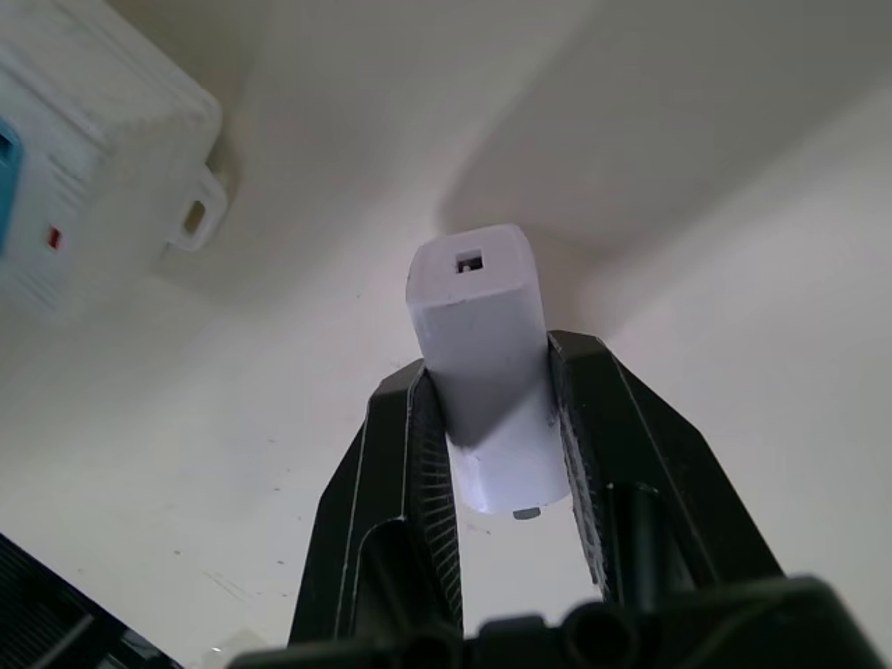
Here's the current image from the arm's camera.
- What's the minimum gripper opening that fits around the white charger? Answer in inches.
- around 0.7 inches
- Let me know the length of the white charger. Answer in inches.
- around 2.0 inches
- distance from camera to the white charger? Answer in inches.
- around 3.4 inches
